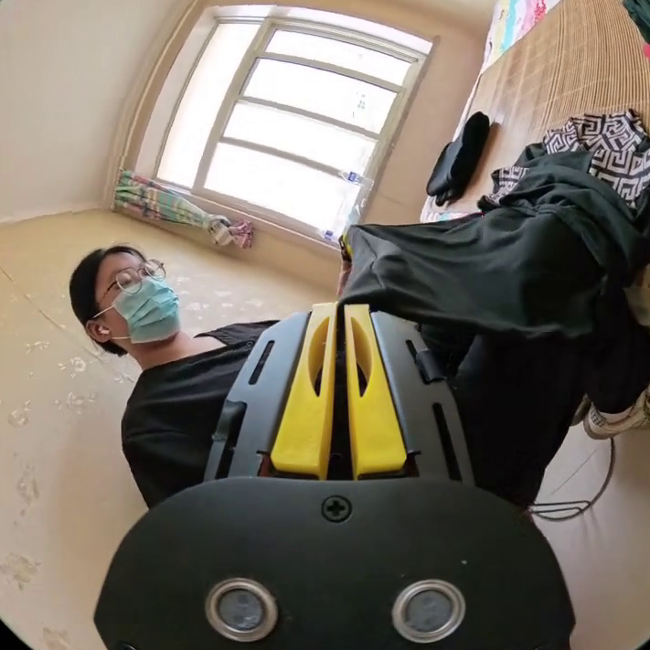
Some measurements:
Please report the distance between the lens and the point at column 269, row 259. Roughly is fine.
2.0 meters
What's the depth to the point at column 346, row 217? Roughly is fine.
1.9 meters
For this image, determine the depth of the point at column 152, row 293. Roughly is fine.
0.5 meters
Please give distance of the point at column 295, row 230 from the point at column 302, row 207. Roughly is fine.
0.2 meters
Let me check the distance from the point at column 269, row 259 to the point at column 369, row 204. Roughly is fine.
0.9 meters
